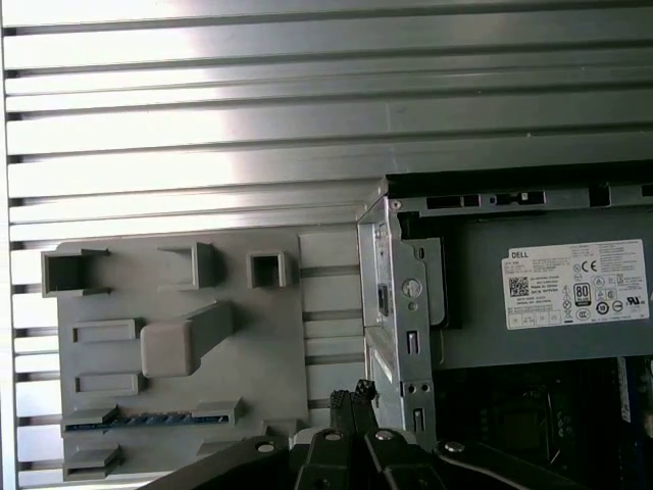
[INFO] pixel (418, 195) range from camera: 0.203 m
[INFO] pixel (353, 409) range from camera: 0.146 m
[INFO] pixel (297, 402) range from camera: 0.360 m
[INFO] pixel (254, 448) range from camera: 0.101 m
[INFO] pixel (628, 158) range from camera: 0.374 m
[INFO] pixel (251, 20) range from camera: 0.375 m
